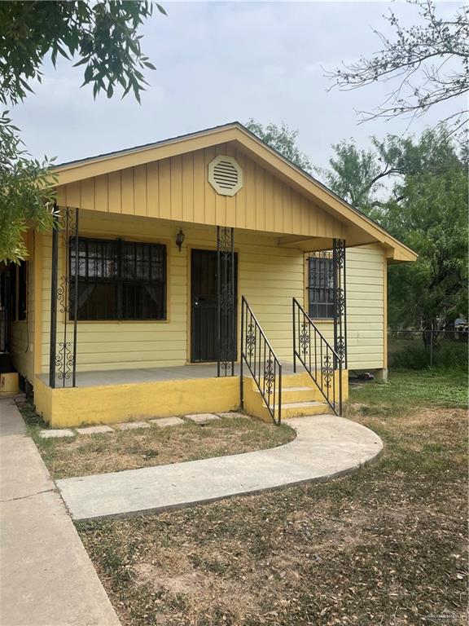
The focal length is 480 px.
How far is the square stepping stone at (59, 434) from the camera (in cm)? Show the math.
Endpoints: (39, 435), (74, 433)
Physical span ≈ 37.9 cm
Span in pixels = sqrt((74 - 39)^2 + (435 - 433)^2) = 35 px
Depth = focal length * physical span / span in pixels = 480 * 37.9 / 35 = 519.8 cm
